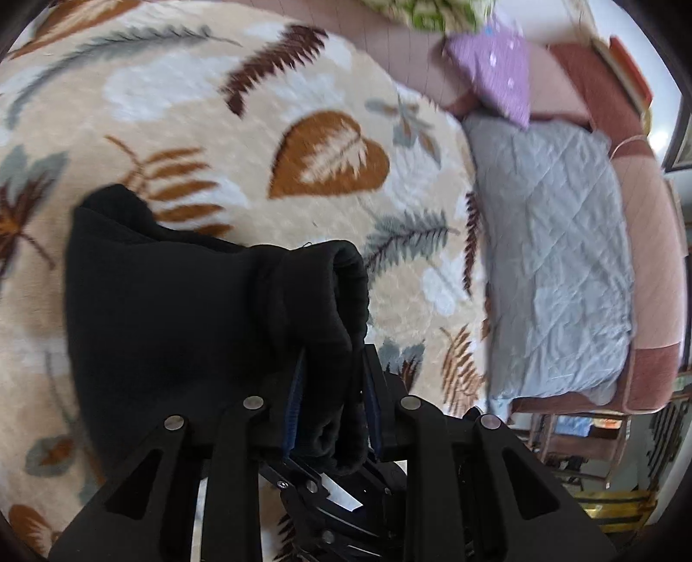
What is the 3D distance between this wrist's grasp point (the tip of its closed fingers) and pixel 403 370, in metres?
0.176

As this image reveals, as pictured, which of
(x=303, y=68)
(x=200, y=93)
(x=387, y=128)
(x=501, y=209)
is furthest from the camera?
(x=501, y=209)

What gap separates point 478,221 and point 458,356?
0.252m

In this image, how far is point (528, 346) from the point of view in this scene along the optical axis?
1.184ft

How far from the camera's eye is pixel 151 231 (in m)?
0.140

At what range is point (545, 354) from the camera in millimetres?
343

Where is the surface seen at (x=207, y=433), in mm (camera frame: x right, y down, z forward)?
(-39, 46, 66)

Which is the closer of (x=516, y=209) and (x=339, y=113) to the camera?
(x=339, y=113)

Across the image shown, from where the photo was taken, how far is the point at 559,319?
1.113 feet

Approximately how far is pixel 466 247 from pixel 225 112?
15.06 inches

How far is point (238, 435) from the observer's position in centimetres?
6.4

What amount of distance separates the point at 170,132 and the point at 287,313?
0.174 metres

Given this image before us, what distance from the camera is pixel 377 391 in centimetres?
8.6

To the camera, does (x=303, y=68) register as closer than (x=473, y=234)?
Yes

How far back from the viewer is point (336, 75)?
26.4cm

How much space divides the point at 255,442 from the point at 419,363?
26.3cm

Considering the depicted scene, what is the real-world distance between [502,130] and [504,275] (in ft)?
0.943

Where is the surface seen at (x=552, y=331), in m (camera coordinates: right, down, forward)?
(0.382, 0.083, 0.342)

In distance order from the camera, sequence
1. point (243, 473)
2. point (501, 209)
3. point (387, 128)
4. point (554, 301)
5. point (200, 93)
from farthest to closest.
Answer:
point (501, 209) > point (554, 301) > point (387, 128) > point (200, 93) > point (243, 473)

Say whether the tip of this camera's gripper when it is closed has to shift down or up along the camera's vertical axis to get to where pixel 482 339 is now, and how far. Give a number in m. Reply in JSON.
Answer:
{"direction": "down", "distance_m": 0.061}

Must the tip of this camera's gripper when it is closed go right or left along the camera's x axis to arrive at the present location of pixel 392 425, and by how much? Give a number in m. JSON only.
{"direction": "right", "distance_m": 0.018}

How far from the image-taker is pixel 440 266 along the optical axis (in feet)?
1.093

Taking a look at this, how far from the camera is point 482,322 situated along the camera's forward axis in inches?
15.92

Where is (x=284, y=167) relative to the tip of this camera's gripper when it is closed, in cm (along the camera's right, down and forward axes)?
(-4.2, -13.5, 8.2)

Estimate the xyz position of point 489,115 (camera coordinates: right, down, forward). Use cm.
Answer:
(32.0, -34.4, 39.4)

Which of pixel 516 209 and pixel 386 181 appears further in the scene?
pixel 516 209

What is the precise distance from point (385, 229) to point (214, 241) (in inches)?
6.99
